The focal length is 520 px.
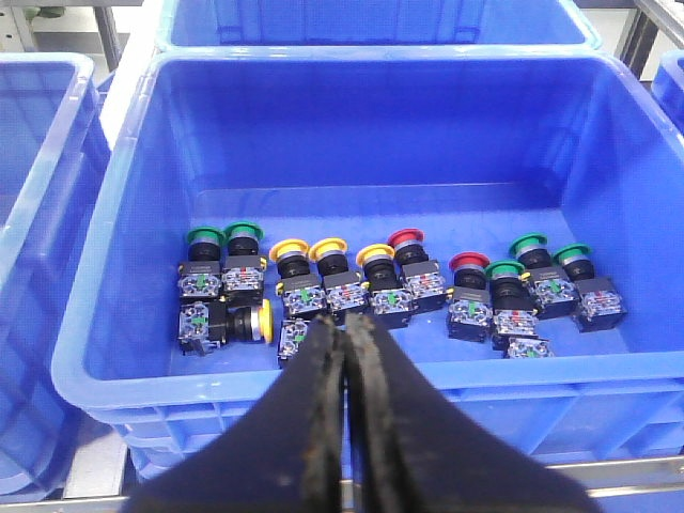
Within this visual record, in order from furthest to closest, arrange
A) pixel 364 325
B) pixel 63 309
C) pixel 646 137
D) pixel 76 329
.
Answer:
1. pixel 646 137
2. pixel 63 309
3. pixel 76 329
4. pixel 364 325

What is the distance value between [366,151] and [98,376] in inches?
13.62

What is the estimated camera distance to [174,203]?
18.72 inches

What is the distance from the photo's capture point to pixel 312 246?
20.77 inches

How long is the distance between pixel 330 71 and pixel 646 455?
39.9 centimetres

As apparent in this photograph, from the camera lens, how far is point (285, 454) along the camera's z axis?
0.208 ft

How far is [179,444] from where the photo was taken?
30.8 centimetres

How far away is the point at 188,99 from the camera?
0.486 m

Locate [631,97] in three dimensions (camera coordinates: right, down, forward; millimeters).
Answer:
(244, -114, 447)

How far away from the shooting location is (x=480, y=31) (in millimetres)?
780

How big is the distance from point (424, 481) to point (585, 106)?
20.87 inches

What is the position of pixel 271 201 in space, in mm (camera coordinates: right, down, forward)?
(-77, -34, 566)

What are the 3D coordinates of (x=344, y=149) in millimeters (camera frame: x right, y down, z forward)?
(2, -87, 544)

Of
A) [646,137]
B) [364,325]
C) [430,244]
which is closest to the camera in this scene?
[364,325]

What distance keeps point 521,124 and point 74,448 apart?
19.21 inches

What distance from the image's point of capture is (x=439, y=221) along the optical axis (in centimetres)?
55.7

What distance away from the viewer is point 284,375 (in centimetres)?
9.1

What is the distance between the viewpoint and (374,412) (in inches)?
3.12

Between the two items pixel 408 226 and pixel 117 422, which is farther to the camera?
pixel 408 226

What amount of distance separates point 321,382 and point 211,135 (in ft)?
1.525

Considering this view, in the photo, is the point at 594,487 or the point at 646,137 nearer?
the point at 594,487

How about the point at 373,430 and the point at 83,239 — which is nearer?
the point at 373,430

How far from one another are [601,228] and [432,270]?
0.168m
